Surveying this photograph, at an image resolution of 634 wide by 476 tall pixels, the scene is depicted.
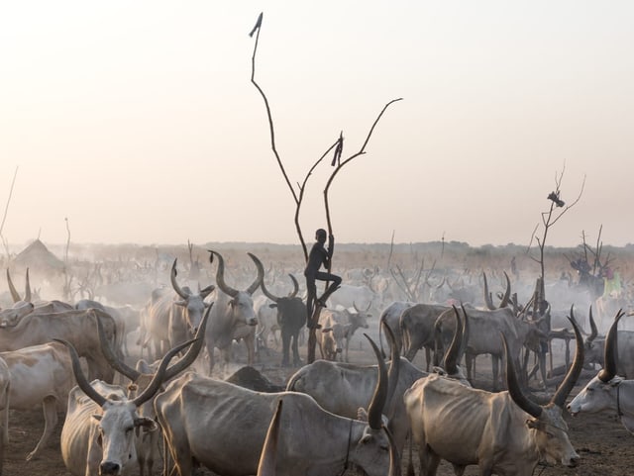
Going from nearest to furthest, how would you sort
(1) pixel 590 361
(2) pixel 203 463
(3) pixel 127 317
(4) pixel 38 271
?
(2) pixel 203 463
(1) pixel 590 361
(3) pixel 127 317
(4) pixel 38 271

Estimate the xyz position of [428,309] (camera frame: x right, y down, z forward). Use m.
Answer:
(2.14, 1.37, 16.39)

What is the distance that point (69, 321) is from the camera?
13844mm

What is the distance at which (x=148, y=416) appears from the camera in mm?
8648

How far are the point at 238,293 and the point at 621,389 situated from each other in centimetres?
830

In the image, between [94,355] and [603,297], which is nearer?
[94,355]

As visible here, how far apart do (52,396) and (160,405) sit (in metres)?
3.79

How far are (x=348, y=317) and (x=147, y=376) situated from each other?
51.9 ft

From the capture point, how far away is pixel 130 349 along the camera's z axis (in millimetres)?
25875

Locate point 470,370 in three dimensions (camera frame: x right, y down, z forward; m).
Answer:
(3.08, 2.67, 17.16)

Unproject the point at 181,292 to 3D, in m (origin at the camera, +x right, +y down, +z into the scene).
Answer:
(-2.59, 1.04, 16.33)

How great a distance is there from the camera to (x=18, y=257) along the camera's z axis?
136ft

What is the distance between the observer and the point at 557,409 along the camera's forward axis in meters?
7.86

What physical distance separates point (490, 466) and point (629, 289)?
3593 cm

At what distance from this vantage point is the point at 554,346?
26.6m

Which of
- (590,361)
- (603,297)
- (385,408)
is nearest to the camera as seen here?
(385,408)

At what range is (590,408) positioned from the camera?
34.2 ft

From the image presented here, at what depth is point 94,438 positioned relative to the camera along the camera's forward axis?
788 centimetres

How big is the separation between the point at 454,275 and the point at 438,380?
1808 inches

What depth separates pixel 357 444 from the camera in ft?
24.2

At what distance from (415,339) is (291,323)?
588 cm

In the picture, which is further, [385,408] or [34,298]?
[34,298]

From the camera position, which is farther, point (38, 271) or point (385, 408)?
point (38, 271)
